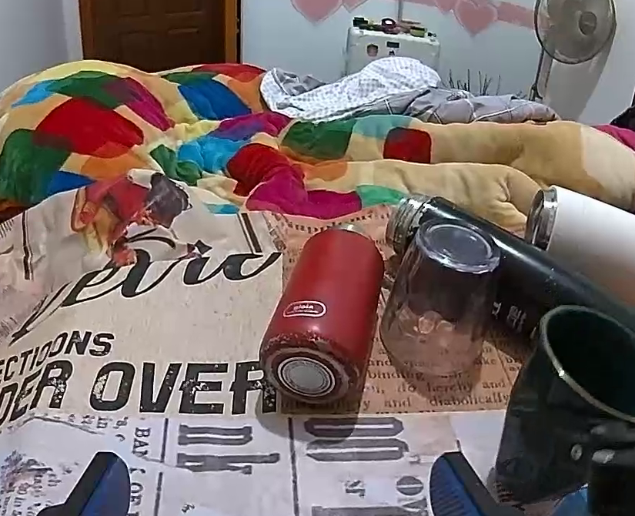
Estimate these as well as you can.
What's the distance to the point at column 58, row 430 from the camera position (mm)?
243 mm.

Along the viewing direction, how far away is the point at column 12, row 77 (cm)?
175.0 cm from the camera.

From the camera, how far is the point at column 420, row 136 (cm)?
Roughly 80.5 cm from the viewpoint.

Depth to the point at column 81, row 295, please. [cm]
It's 34.8 cm away.

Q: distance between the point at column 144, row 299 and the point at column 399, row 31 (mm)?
They're about 1789 mm apart.

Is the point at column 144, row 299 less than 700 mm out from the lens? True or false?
true

